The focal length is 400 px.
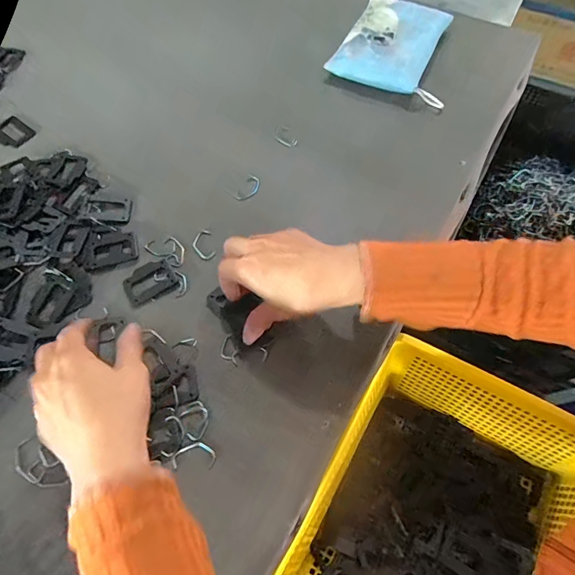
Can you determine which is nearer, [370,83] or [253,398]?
[253,398]

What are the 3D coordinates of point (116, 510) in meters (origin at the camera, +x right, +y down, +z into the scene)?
(-0.091, 0.119, 0.214)

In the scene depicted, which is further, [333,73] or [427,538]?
[333,73]

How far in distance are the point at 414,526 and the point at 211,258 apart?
0.337 metres

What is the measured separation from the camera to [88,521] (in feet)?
0.704

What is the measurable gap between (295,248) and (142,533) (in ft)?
0.690

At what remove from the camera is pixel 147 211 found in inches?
17.68

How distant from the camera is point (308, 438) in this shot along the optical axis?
13.45 inches

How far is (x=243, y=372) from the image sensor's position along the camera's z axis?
1.195ft

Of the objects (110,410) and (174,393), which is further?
(174,393)

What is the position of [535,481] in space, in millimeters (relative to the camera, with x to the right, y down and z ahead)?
(264, 206, 429)

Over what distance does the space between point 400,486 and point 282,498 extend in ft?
0.516

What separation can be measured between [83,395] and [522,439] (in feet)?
1.359

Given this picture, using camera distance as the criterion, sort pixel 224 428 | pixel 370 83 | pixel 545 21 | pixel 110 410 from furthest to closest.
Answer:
pixel 545 21, pixel 370 83, pixel 224 428, pixel 110 410

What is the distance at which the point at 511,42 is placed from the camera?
1.788ft

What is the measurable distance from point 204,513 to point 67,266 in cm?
27.6

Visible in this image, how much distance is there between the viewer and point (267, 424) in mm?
346

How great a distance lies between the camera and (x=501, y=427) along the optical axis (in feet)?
1.381

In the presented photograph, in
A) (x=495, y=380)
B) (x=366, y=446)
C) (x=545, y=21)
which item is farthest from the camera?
(x=545, y=21)

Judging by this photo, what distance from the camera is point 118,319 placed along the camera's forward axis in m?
0.391

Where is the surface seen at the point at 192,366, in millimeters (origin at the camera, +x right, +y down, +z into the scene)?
(-87, 72, 366)

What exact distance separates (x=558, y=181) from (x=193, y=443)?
0.559 m

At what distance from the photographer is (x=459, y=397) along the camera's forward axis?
1.390ft
